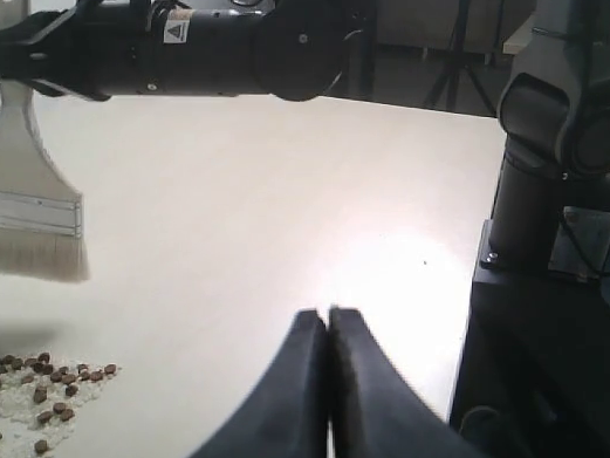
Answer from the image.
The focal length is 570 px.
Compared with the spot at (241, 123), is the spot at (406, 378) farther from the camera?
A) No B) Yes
A)

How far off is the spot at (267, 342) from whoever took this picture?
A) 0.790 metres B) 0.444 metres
B)

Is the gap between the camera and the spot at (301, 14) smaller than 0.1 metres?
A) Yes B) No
B)

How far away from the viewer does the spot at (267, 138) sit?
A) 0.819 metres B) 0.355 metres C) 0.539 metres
A)

